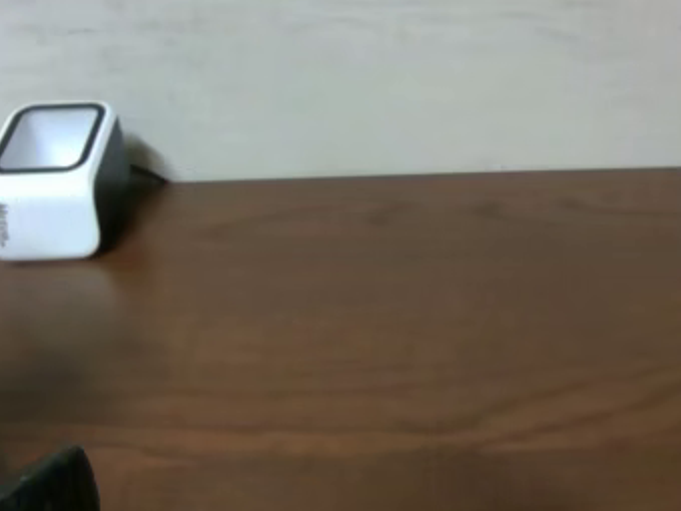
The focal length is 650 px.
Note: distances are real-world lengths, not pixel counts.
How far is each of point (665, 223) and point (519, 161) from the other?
0.510 ft

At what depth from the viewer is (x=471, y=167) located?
2.009ft

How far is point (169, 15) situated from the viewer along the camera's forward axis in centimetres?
56.0

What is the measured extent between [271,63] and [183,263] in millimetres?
200

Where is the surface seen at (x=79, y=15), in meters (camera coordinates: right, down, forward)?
(-0.213, -0.198, 0.565)

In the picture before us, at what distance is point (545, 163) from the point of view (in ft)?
1.994

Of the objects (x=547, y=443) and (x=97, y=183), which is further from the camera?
(x=97, y=183)

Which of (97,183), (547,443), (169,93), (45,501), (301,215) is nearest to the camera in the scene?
(45,501)

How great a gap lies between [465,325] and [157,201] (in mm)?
316

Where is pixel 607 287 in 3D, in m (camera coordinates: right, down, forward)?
(0.183, 0.022, 0.426)

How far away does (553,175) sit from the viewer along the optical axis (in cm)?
59.0

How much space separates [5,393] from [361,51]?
1.230ft

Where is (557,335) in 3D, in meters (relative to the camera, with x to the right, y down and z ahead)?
(0.133, 0.049, 0.384)

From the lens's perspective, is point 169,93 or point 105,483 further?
point 169,93

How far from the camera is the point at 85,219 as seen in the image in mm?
486

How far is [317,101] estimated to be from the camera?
0.590m

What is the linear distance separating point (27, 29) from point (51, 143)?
0.124m

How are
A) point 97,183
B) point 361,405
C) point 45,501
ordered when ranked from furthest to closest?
1. point 97,183
2. point 361,405
3. point 45,501

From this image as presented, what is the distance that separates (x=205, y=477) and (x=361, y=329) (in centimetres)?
13.4

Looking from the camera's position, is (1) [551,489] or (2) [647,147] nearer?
(1) [551,489]

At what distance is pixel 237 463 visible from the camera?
0.319m

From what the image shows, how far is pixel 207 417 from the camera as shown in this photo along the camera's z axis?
1.146 feet

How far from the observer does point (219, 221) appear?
54.7cm
